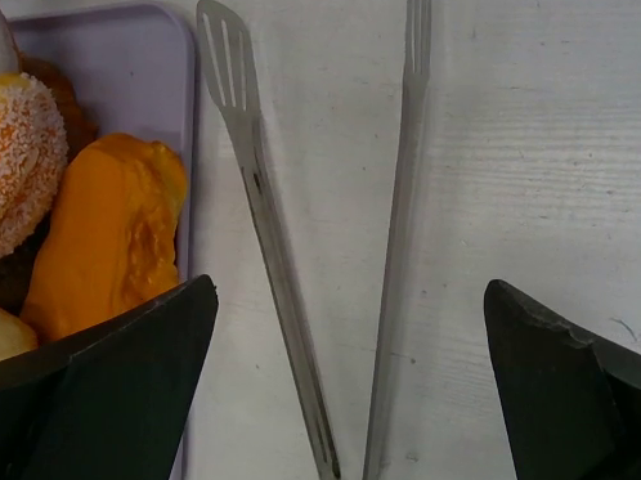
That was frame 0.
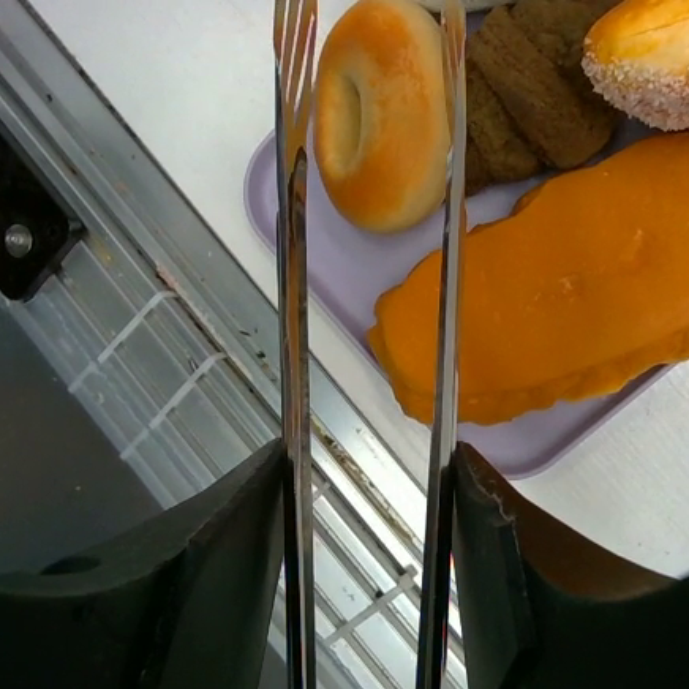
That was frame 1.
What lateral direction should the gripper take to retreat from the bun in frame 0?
right
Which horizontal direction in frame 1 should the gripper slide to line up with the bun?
right
